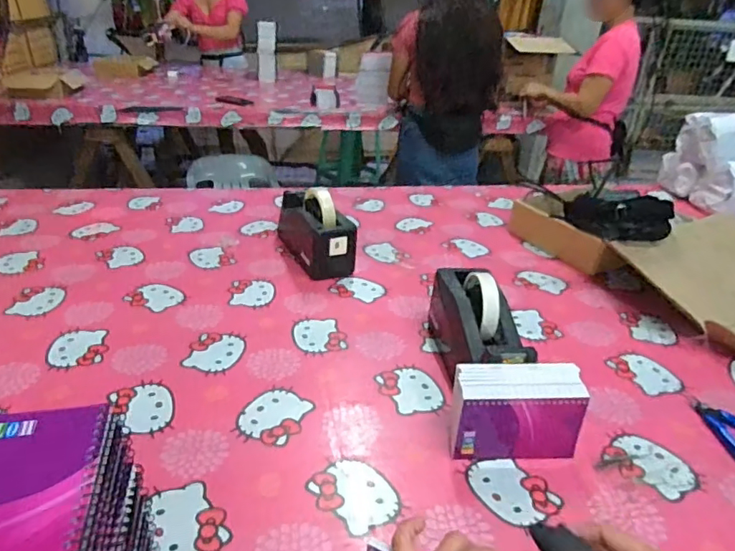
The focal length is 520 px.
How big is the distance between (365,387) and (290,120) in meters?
1.64

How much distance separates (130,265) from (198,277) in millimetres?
128

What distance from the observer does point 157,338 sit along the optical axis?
69.3 centimetres

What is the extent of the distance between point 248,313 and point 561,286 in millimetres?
526

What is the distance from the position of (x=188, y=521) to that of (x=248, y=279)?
436mm

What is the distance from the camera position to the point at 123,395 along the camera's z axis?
0.59 m

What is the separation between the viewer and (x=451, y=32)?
5.659ft

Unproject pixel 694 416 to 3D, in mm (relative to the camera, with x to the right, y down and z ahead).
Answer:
(385, 166, 662)

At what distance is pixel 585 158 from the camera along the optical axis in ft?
6.91

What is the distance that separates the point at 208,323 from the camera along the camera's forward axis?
737mm

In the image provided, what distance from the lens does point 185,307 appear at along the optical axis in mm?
764

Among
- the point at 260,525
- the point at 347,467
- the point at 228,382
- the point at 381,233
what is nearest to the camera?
the point at 260,525

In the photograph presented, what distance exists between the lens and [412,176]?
2.13 m

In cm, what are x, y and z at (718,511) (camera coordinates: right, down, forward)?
(34.0, 22.9, 55.2)

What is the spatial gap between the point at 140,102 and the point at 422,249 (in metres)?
1.60

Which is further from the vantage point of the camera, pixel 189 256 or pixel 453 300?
pixel 189 256

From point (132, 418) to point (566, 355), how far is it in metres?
0.57

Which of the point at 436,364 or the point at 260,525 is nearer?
the point at 260,525

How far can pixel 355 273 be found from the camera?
901 millimetres

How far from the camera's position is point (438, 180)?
81.84 inches

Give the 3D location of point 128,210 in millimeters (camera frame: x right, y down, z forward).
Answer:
(-512, -139, 1068)

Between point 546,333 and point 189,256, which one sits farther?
point 189,256

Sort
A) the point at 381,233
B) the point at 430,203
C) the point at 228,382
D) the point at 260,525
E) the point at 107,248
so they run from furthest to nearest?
the point at 430,203 → the point at 381,233 → the point at 107,248 → the point at 228,382 → the point at 260,525
